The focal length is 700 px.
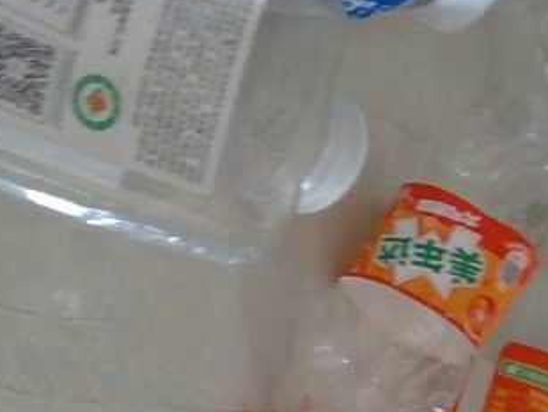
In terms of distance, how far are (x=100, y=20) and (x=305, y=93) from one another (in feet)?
0.208

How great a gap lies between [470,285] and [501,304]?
1.4 cm

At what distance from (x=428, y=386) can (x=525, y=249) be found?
57 millimetres

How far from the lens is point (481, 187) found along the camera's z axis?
10.23 inches

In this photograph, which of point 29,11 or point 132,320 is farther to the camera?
point 132,320

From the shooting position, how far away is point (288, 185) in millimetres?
191

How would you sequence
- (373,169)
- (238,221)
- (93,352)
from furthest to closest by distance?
1. (373,169)
2. (93,352)
3. (238,221)

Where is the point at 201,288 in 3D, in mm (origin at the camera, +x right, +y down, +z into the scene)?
(-25, 28, 237)

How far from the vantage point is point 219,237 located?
0.579 ft

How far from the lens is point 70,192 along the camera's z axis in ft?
0.486

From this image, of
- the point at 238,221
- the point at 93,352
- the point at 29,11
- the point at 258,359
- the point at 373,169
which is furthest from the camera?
the point at 373,169

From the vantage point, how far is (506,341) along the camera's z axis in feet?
1.083

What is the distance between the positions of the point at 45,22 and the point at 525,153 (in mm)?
191

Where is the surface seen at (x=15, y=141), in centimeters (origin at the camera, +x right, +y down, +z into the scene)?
(-5.3, -1.3, 13.8)

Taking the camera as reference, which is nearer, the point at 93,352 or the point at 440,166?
the point at 93,352

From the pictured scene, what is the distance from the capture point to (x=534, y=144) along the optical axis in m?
0.275

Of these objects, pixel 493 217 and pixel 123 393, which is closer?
pixel 123 393

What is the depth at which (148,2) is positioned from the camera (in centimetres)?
15.8

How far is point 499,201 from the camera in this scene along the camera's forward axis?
0.851 feet

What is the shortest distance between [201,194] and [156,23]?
0.138 ft

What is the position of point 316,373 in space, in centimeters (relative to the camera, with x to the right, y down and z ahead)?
(1.4, 5.8, 24.9)

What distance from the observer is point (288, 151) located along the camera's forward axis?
19.0 centimetres

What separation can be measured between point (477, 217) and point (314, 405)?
0.278 ft
